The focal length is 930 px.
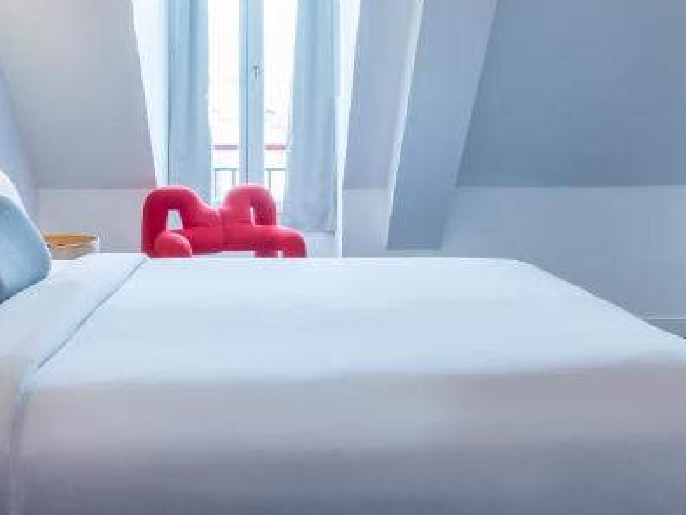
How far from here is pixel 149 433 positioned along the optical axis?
1612mm

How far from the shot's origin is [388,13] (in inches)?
172

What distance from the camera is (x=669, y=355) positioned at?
6.19ft

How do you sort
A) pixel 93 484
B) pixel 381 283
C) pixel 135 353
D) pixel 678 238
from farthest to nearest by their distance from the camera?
pixel 678 238 > pixel 381 283 > pixel 135 353 > pixel 93 484

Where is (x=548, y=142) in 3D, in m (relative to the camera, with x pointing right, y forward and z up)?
(1.08, 5.03, 0.62)

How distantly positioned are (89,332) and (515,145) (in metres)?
3.37

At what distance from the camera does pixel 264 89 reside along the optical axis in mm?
5964

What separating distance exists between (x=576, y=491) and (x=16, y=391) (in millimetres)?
989

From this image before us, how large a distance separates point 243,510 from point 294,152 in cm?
440

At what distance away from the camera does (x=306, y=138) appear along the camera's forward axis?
19.2 feet

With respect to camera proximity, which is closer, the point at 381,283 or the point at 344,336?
the point at 344,336

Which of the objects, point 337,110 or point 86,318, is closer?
point 86,318

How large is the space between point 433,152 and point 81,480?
3364 mm

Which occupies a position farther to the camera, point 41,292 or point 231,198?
point 231,198

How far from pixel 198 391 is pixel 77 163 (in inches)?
147

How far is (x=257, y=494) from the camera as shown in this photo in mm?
1621

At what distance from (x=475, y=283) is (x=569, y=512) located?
47.0 inches

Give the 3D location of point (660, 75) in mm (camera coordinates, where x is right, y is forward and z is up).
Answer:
(1532, 4636, 893)

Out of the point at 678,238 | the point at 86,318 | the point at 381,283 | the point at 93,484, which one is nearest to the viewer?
the point at 93,484

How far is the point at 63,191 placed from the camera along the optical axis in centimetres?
528

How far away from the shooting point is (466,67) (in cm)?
417

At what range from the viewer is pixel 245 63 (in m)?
5.91

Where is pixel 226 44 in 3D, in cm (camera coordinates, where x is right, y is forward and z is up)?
(-76, 589, 138)
